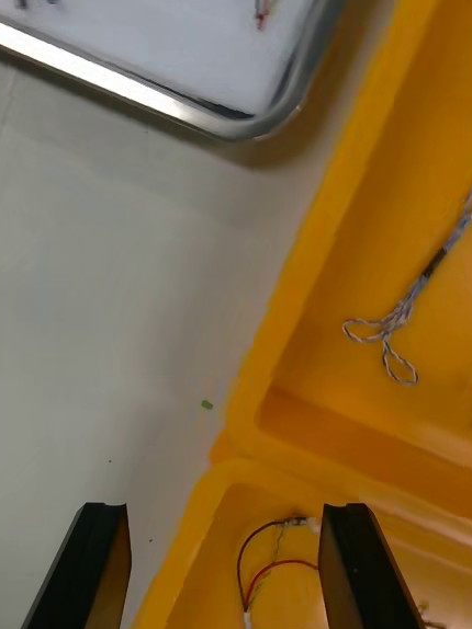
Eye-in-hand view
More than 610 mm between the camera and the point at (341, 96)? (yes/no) no
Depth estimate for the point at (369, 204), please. It's roughly 264 mm from the lens.
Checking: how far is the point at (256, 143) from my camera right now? The depth is 266 mm.
